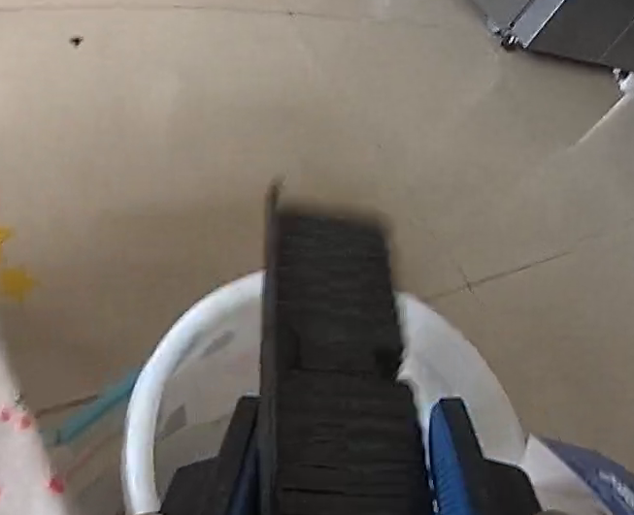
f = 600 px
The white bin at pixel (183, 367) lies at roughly 0.244 metres from the camera.
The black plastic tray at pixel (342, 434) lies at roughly 0.114 metres from the camera.
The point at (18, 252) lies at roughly 0.543 metres from the camera.
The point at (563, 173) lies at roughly 1.151 metres from the camera.
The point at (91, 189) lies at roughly 0.626 metres from the camera.
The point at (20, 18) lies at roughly 0.723 metres from the camera.
